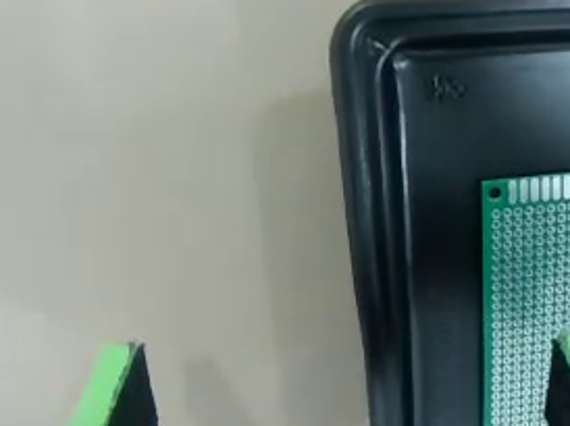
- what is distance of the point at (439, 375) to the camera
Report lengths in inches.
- 7.0 in
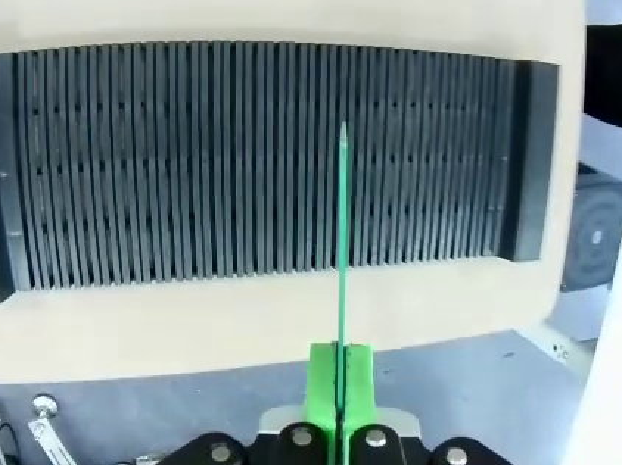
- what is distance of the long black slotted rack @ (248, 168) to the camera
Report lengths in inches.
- 15.2 in
